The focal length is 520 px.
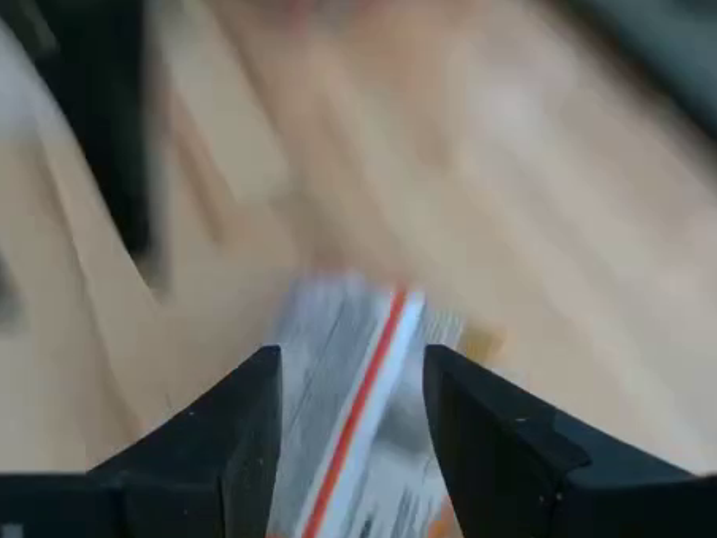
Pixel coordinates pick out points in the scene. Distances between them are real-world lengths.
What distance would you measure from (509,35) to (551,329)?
0.238m

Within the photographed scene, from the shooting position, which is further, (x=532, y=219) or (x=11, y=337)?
(x=532, y=219)

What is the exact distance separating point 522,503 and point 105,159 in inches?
4.50

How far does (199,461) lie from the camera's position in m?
0.058

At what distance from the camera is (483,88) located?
37.2 centimetres

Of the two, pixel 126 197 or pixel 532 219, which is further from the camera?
pixel 532 219

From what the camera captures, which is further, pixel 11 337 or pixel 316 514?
pixel 11 337

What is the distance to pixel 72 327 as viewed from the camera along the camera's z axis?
10.00 inches

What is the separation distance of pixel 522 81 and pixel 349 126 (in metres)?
0.135

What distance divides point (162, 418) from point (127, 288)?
0.244ft

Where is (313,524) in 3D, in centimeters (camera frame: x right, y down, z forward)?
(-1.8, 10.2, 20.2)

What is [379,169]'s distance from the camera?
12.89 inches

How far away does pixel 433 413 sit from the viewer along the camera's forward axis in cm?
10.1

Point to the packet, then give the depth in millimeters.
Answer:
(346, 402), 220 millimeters

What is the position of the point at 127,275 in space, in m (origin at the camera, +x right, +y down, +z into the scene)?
(-0.127, 0.003, 0.272)

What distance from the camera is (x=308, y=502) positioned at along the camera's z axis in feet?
0.672

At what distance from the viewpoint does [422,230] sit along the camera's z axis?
1.016 ft

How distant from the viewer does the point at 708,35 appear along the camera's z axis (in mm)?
406
